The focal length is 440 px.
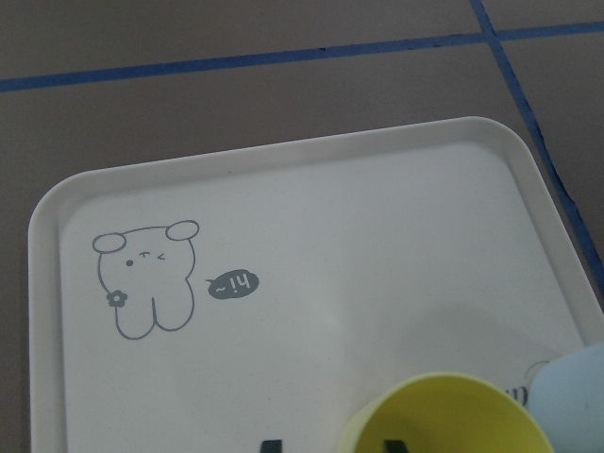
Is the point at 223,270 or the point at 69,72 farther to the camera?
the point at 69,72

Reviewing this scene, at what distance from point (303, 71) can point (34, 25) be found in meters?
0.190

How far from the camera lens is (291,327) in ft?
0.802

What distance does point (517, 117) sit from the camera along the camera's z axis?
313 mm

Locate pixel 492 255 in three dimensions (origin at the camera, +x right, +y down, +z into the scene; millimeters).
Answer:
(117, 16, 271)

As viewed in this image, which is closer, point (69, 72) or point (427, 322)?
point (427, 322)

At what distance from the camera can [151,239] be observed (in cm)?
25.5

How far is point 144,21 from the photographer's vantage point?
0.314 meters

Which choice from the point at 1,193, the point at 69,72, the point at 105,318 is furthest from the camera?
the point at 69,72

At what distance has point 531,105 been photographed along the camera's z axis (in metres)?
0.318

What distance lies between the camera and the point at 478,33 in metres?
0.339

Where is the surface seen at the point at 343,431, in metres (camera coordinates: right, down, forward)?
(0.021, 0.103, 0.224)

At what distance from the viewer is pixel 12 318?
0.234 meters

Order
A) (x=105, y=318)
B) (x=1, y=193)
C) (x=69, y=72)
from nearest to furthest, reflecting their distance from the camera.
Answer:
1. (x=105, y=318)
2. (x=1, y=193)
3. (x=69, y=72)

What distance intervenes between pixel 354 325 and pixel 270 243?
6.8 cm

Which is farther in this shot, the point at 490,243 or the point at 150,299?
the point at 490,243

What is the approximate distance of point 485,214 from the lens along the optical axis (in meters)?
0.281

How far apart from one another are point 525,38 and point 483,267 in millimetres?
199

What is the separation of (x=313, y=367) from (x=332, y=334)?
2.1cm

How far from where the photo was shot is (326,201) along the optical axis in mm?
274

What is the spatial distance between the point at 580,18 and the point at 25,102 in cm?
42.2

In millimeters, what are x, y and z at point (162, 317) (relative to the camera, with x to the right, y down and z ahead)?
(-76, 48, 240)

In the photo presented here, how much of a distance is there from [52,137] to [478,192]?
10.79 inches
